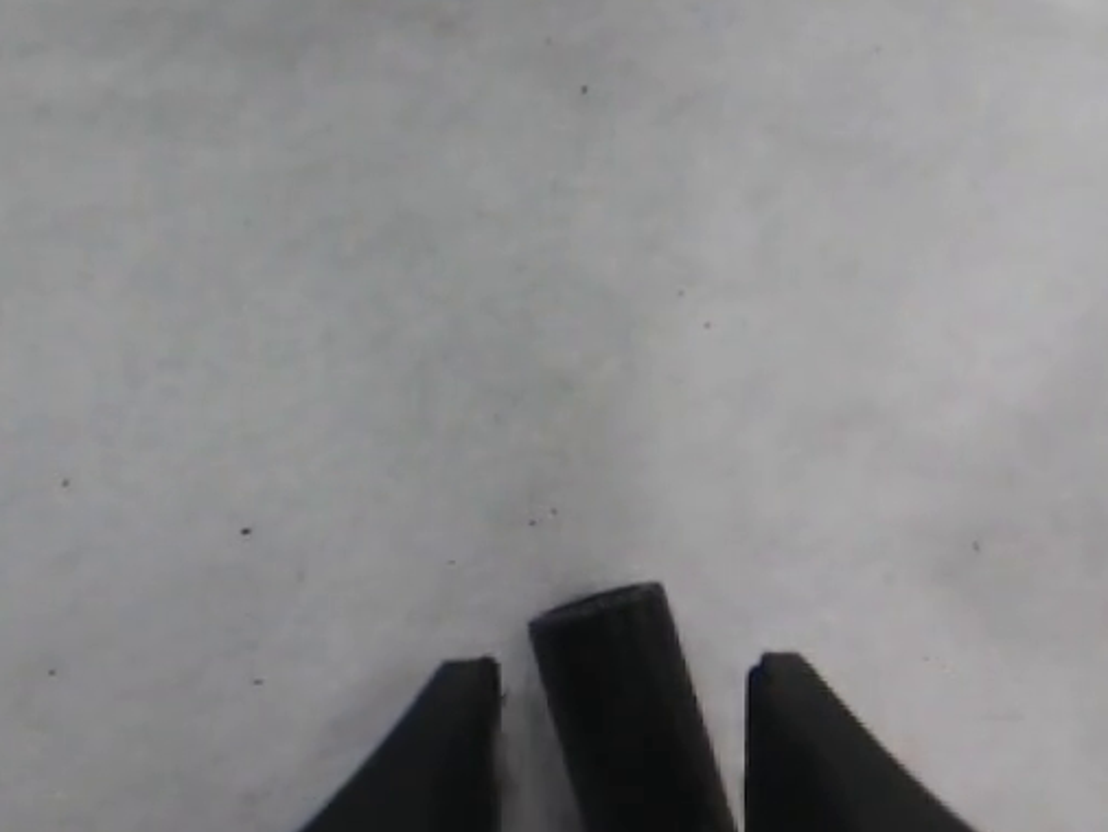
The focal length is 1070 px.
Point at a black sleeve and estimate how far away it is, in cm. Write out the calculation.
Pixel: (631, 745)
Opposite edges: (565, 766), (703, 724)
Size in pixels = √((703 - 565)² + (766 - 724)²) = 144 px
Real size ≈ 1.7 cm
Depth = focal length × real size / size in pixels = 1070 × 1.7 / 144 = 12.6 cm
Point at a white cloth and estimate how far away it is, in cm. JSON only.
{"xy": [568, 257], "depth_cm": 14.2}
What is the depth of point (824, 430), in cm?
14.7
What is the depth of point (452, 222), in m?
0.140
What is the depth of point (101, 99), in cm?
13.3
